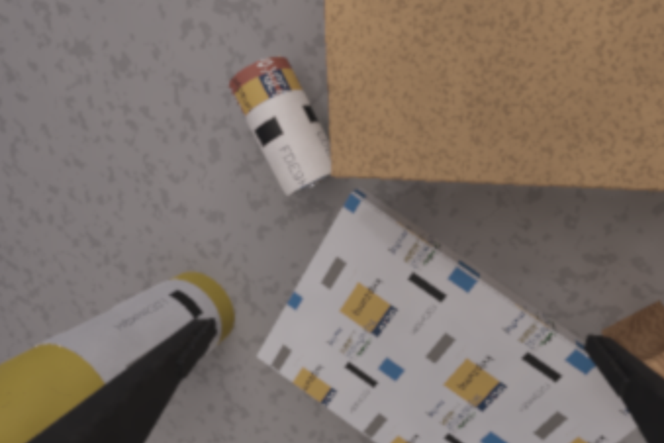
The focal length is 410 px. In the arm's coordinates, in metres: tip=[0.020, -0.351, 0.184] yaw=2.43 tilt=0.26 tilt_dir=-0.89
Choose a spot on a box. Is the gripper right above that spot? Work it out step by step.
Box: pixel (610, 30)
Going straight down, the gripper lands at: (451, 225)
Error right in the picture ≈ 0.045 m
Error up in the picture ≈ 0.081 m
Picture right, in the arm's axes = (cos(yaw), sin(yaw)) = (cos(2.43), sin(2.43)) = (-0.757, 0.653)
Picture up, in the arm's axes = (-sin(yaw), cos(yaw)) = (-0.653, -0.757)
Move = error right · picture right + error up · picture up = 0.045 · (-0.757, 0.653) + 0.081 · (-0.653, -0.757) = (-0.087, -0.032) m
New position = tip + move = (0.020, -0.351) + (-0.087, -0.032) = (-0.067, -0.383) m
Distance to move = √((-0.087)² + (-0.032)²) = 0.093 m
Lined up (within 0.02 m)? 0.093 ≥ 0.02, so no
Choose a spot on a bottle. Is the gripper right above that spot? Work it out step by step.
Bottle: pixel (44, 393)
Going straight down, the gripper lands at: (451, 225)
Error right in the picture ≈ -0.153 m
Error up in the picture ≈ -0.060 m
Picture right, in the arm's axes = (cos(yaw), sin(yaw)) = (cos(2.43), sin(2.43)) = (-0.757, 0.653)
Picture up, in the arm's axes = (-sin(yaw), cos(yaw)) = (-0.653, -0.757)
Move = error right · picture right + error up · picture up = -0.153 · (-0.757, 0.653) + (-0.060) · (-0.653, -0.757) = (0.155, -0.054) m
New position = tip + move = (0.020, -0.351) + (0.155, -0.054) = (0.175, -0.405) m
Distance to move = √(0.155² + (-0.054)²) = 0.164 m
Lined up (within 0.02 m)? 0.164 ≥ 0.02, so no
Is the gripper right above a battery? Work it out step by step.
Battery: pixel (283, 124)
Going straight down, the gripper lands at: (451, 225)
Error right in the picture ≈ -0.081 m
Error up in the picture ≈ 0.050 m
Picture right, in the arm's axes = (cos(yaw), sin(yaw)) = (cos(2.43), sin(2.43)) = (-0.757, 0.653)
Picture up, in the arm's axes = (-sin(yaw), cos(yaw)) = (-0.653, -0.757)
Move = error right · picture right + error up · picture up = -0.081 · (-0.757, 0.653) + 0.050 · (-0.653, -0.757) = (0.029, -0.091) m
New position = tip + move = (0.020, -0.351) + (0.029, -0.091) = (0.049, -0.442) m
Distance to move = √(0.029² + (-0.091)²) = 0.096 m
Lined up (within 0.02 m)? 0.096 ≥ 0.02, so no
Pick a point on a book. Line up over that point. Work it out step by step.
Book: pixel (443, 365)
Going straight down, the gripper lands at: (451, 225)
Error right in the picture ≈ 0.004 m
Error up in the picture ≈ -0.078 m
Picture right, in the arm's axes = (cos(yaw), sin(yaw)) = (cos(2.43), sin(2.43)) = (-0.757, 0.653)
Picture up, in the arm's axes = (-sin(yaw), cos(yaw)) = (-0.653, -0.757)
Move = error right · picture right + error up · picture up = 0.004 · (-0.757, 0.653) + (-0.078) · (-0.653, -0.757) = (0.048, 0.062) m
New position = tip + move = (0.020, -0.351) + (0.048, 0.062) = (0.068, -0.289) m
Distance to move = √(0.048² + 0.062²) = 0.078 m
Lined up before the move (within 0.02 m)? 0.078 ≥ 0.02, so no
